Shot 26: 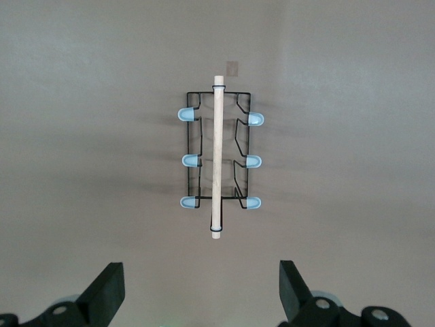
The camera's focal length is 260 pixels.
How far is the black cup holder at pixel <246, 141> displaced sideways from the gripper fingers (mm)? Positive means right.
67
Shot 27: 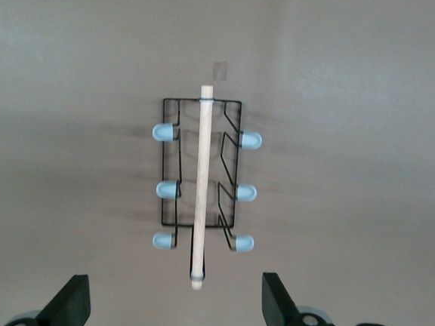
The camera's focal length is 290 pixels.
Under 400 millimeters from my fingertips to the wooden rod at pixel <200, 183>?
Yes
